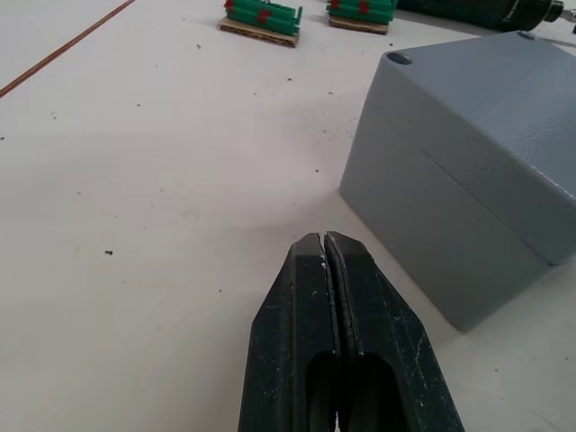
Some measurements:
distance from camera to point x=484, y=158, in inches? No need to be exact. 3 in
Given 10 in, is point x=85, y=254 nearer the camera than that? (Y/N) Y
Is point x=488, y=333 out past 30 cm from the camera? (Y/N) N
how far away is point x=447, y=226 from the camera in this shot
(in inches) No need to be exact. 4 in
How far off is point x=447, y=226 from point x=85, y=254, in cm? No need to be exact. 11 cm
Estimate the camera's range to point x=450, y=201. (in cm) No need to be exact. 10 cm
